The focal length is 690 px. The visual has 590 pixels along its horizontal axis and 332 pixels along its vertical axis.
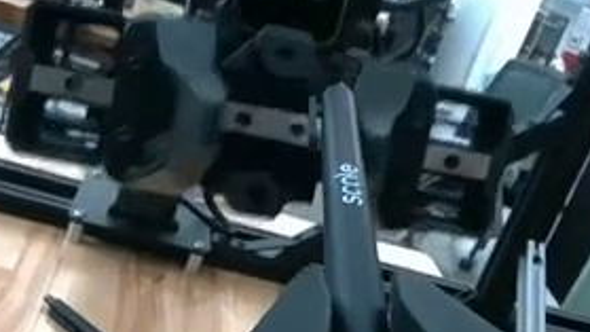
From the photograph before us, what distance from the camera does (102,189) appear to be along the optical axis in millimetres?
662

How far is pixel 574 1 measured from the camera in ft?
13.521

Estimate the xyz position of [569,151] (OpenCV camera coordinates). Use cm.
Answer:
(26.3, -1.4, 64.7)

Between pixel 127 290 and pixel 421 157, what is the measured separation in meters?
0.363

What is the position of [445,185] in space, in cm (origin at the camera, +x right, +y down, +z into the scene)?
(5.9, 0.8, 26.5)

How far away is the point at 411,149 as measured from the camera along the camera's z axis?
0.859 feet

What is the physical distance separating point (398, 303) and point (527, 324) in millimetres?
600

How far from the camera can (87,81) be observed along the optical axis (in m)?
0.254

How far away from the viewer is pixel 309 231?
67.7 cm

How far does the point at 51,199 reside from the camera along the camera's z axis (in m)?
0.628

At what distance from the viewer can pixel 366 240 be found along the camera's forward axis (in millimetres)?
114

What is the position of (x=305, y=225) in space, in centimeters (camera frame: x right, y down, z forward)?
(1.2, 6.4, 73.5)

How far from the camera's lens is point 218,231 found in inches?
26.06

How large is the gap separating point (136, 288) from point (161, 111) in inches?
13.82

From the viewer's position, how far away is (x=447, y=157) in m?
0.263
